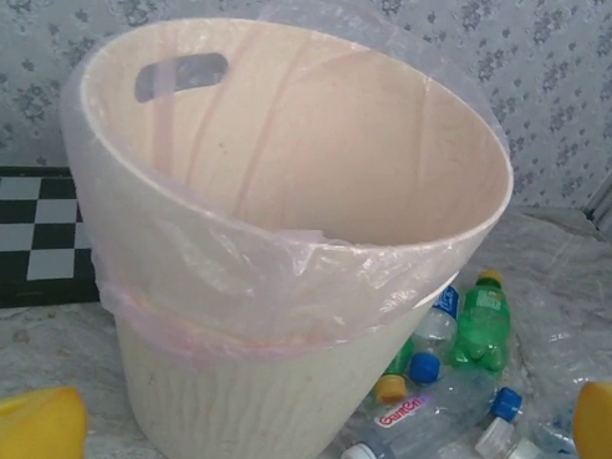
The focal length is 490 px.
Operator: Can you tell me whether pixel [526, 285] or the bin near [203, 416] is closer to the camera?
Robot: The bin near [203, 416]
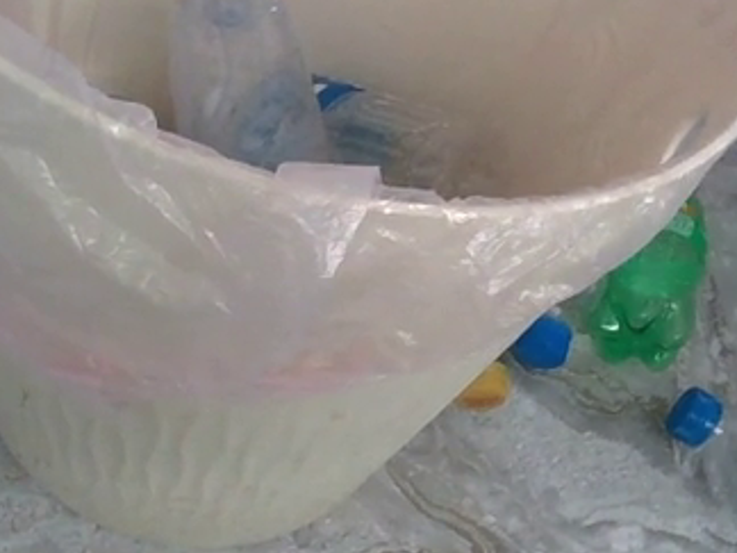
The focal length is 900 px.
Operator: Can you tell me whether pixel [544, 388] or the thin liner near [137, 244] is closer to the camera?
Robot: The thin liner near [137, 244]
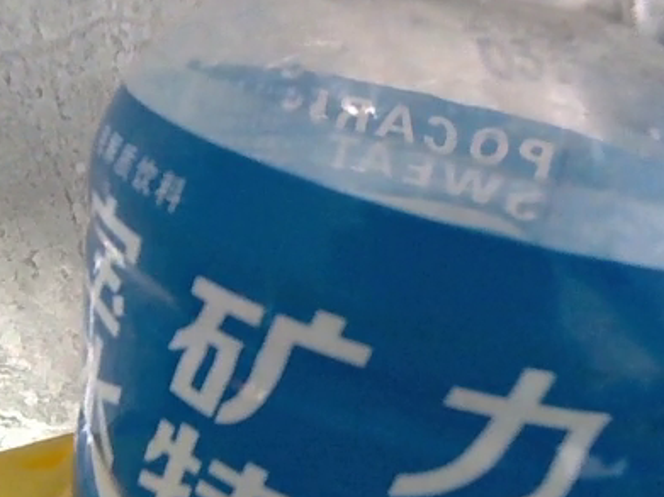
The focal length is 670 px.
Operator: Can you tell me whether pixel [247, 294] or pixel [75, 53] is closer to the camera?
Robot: Pixel [247, 294]
